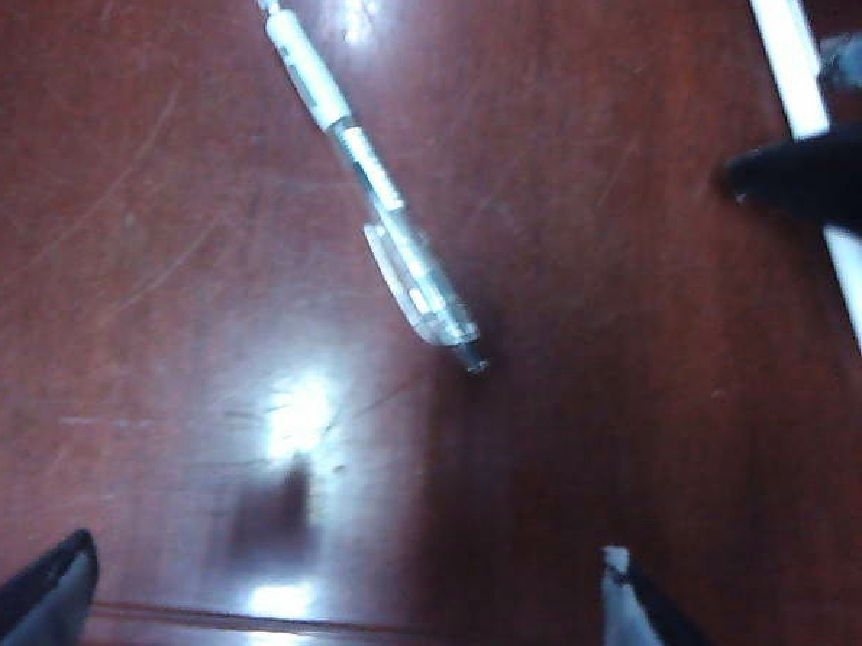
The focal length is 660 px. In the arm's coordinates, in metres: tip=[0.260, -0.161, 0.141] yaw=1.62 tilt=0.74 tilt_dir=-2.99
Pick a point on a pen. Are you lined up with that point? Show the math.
Pen: at (422, 290)
Spot straight below the gripper: (406, 508)
Gap right in the image ≈ 0.004 m
Gap up in the image ≈ 0.063 m
Image right, in the arm's axes = (cos(yaw), sin(yaw)) = (cos(1.62), sin(1.62)) = (-0.049, 0.999)
Image up, in the arm's axes = (-sin(yaw), cos(yaw)) = (-0.999, -0.049)
Move = gap right × image right + gap up × image up = 0.004 × (-0.049, 0.999) + 0.063 × (-0.999, -0.049) = (-0.063, 0.001) m
New position = tip + move = (0.260, -0.161) + (-0.063, 0.001) = (0.197, -0.160) m
Length of the move = √((-0.063)² + 0.001²) = 0.063 m
Lined up (within 0.02 m)? 0.063 ≥ 0.02, so no
